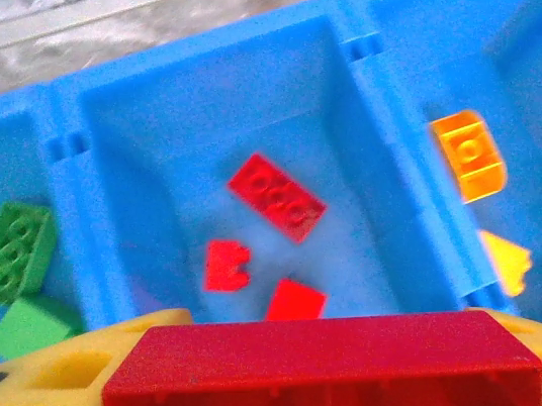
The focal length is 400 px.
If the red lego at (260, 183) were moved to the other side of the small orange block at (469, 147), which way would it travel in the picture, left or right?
right
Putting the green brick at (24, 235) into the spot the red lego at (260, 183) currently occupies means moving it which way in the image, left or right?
right
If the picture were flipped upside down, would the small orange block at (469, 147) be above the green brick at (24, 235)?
no
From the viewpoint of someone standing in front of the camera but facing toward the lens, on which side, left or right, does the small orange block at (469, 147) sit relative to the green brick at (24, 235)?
left
